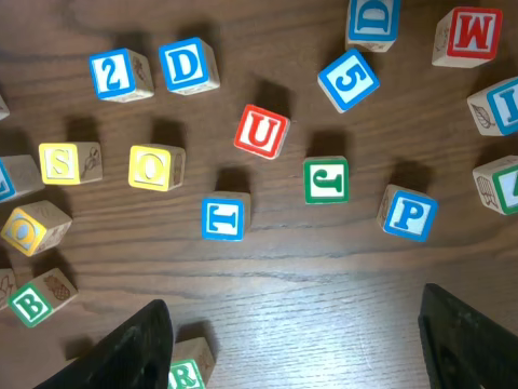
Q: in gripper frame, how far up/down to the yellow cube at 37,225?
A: Down by 6 centimeters.
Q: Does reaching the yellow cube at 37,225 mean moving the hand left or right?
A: Left.
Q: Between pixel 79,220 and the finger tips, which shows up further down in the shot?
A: The finger tips.
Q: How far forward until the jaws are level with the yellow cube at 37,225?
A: Approximately 16 centimeters.
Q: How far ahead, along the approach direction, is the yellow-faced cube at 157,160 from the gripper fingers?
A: Approximately 16 centimeters.
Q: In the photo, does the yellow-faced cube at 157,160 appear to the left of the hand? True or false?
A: True.
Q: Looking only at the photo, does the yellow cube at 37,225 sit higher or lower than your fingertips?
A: Higher.
